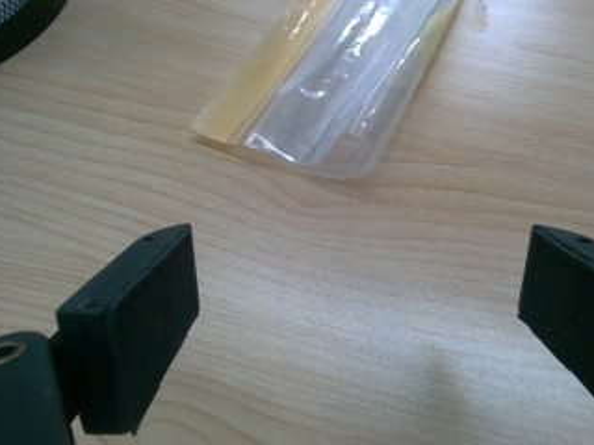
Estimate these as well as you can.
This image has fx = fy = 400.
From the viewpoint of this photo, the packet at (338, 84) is 7.9 inches away.
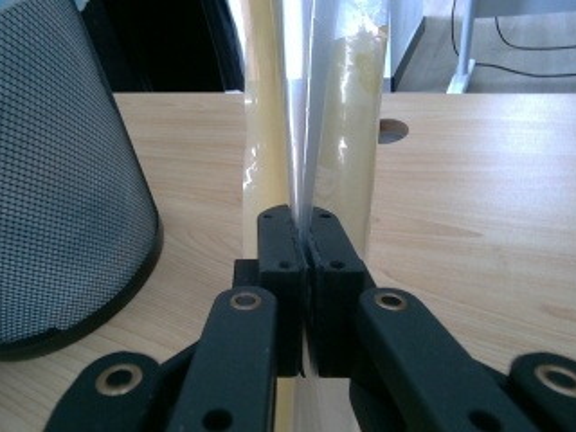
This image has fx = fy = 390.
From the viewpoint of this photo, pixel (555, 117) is 14.9 inches away.
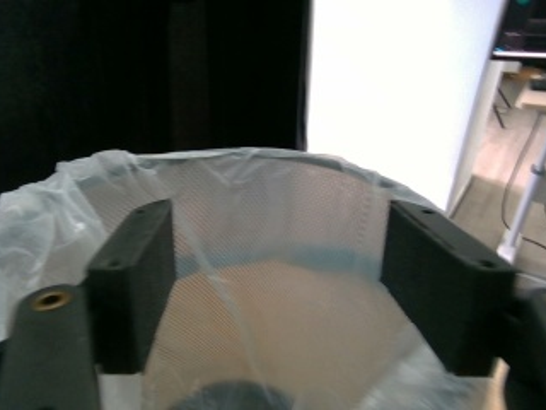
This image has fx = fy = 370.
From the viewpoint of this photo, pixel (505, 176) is 97.6 inches away.
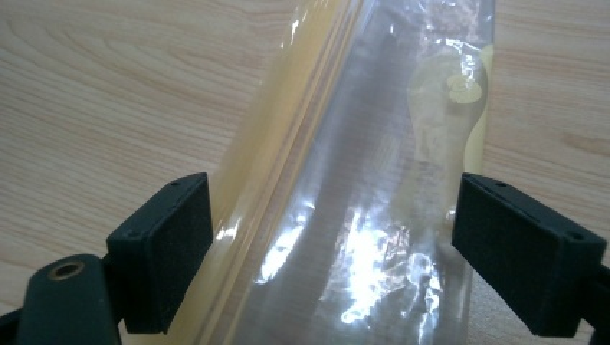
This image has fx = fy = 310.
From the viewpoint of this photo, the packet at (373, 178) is 4.6 inches away.
